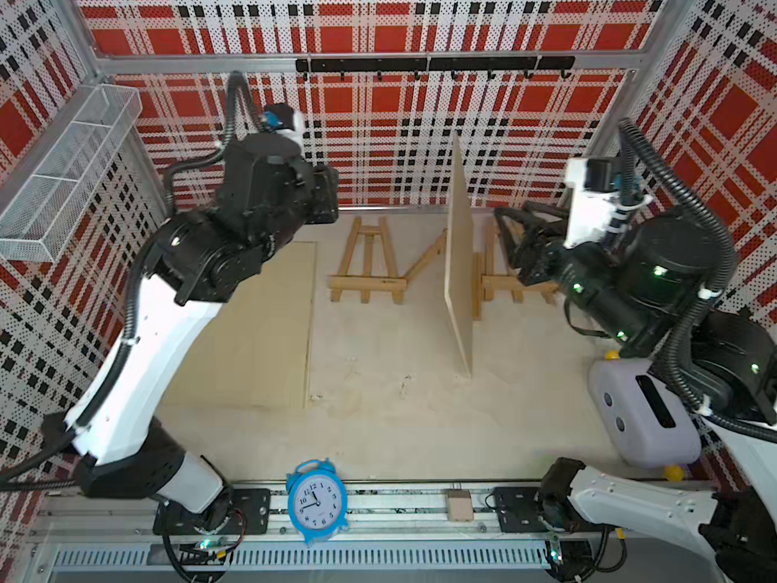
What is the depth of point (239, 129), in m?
1.066
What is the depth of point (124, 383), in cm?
38.1
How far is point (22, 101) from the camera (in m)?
0.730
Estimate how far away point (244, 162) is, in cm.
37.0
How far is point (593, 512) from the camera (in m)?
0.608
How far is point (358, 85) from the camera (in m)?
0.983
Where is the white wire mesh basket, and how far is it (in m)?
(48, 210), 0.719 m
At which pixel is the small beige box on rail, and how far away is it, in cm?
(460, 508), 74.9 cm
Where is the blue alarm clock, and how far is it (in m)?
(318, 503), 0.735 m
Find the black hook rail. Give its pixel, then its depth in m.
(453, 65), 0.902 m
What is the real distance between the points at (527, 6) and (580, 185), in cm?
61.7
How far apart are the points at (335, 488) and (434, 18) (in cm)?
93.0
